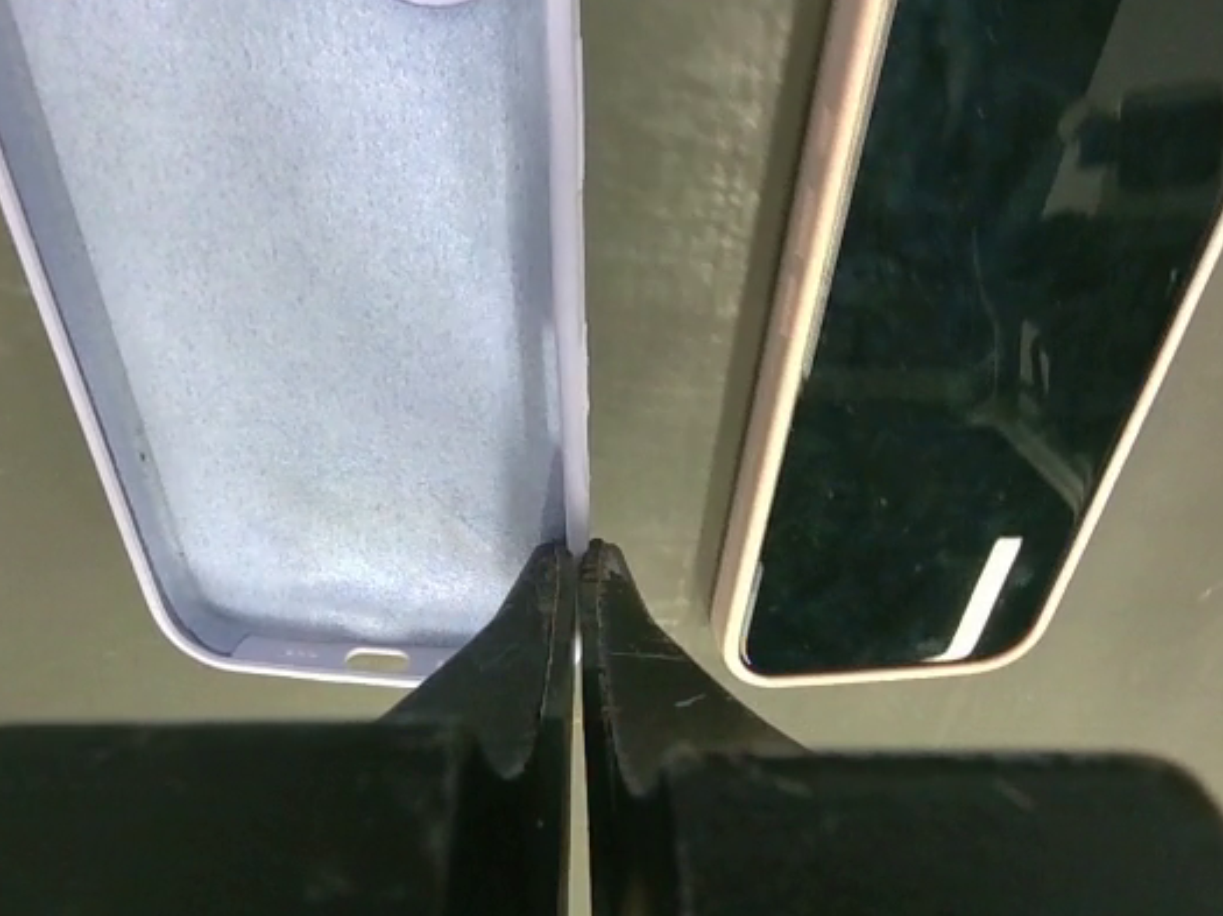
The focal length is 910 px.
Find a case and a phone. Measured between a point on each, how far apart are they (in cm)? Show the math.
Case: pixel (285, 148), depth ≈ 12.5 cm
Phone: pixel (1061, 71), depth ≈ 13.4 cm
Gap in the image plane ≈ 11.3 cm
Depth gap = 13.4 - 12.5 = 0.9 cm
Total distance = √(gap in the image plane² + depth gap²) = √(11.3² + 0.9²) = 11.3 cm
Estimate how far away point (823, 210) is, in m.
0.140
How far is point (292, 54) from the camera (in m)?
0.119
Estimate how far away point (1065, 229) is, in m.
0.148
